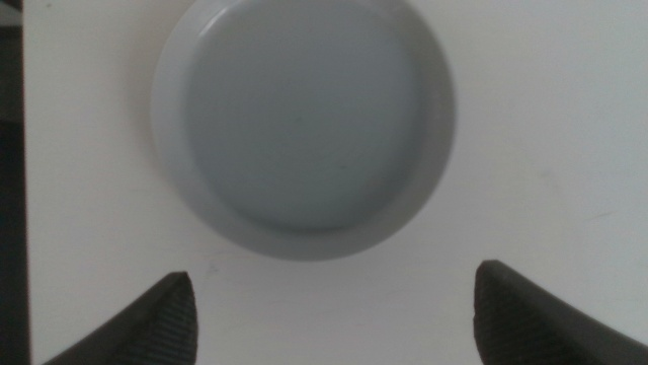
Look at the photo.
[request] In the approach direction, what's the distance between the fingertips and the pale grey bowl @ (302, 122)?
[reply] 19.4 centimetres more.
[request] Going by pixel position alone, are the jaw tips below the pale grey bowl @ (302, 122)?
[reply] Yes.
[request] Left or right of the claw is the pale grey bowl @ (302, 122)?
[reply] Left, judging by the image.
